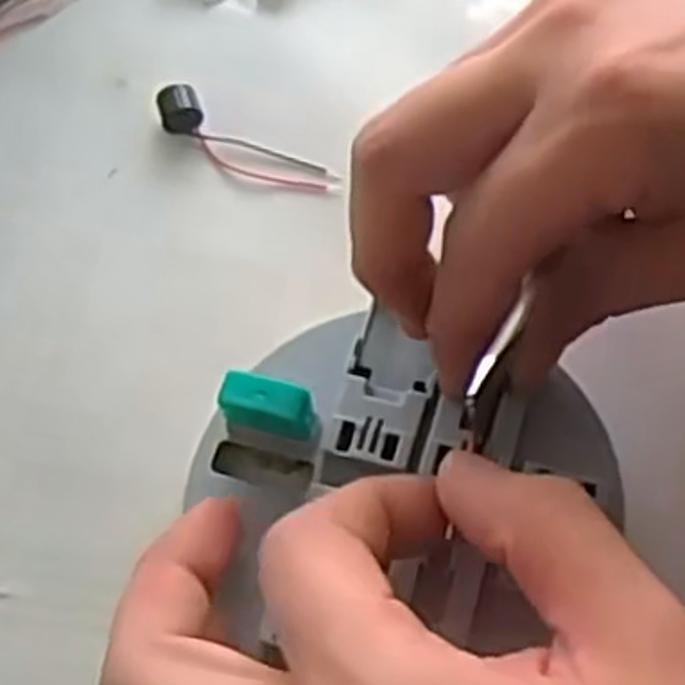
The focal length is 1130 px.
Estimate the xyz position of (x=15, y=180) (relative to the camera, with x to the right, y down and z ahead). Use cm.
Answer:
(-9.1, -4.6, 33.1)

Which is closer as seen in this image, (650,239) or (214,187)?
(650,239)

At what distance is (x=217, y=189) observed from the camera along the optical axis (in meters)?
0.328

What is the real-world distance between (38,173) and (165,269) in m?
0.049

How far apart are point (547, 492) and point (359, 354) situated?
72 mm

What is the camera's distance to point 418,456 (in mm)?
270

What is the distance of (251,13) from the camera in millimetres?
349

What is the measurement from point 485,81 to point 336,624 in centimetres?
11.1

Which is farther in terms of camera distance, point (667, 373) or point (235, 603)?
point (667, 373)

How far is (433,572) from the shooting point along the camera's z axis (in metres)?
0.260

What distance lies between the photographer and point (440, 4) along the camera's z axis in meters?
0.348

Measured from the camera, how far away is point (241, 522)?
268 millimetres

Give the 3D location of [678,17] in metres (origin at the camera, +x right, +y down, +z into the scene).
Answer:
(0.068, -0.066, 0.219)

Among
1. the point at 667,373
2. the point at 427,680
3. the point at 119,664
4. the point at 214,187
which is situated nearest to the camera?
the point at 427,680

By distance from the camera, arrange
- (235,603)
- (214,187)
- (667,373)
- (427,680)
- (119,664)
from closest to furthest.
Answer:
(427,680)
(119,664)
(235,603)
(667,373)
(214,187)

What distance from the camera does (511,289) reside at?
0.773 ft

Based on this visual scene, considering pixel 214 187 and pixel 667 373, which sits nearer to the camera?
pixel 667 373

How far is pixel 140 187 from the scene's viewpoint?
32.9 centimetres

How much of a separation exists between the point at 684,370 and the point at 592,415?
0.032m

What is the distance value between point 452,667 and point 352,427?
0.278ft

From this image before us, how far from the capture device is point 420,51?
1.118ft

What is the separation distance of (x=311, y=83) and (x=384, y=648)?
189 millimetres

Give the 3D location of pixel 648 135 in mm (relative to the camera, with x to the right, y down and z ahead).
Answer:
(59, -40, 209)
